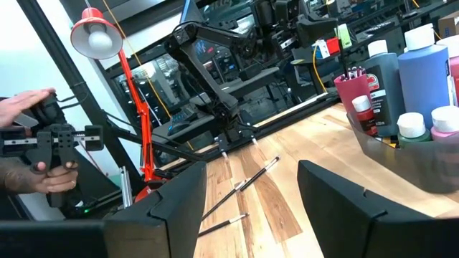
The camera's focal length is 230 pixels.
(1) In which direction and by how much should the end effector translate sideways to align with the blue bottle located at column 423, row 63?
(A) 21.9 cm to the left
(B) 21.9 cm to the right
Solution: B
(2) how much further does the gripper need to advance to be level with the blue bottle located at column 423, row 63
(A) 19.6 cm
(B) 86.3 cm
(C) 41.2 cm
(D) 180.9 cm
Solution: A
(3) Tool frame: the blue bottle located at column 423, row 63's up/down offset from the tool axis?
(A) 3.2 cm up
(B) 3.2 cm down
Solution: A
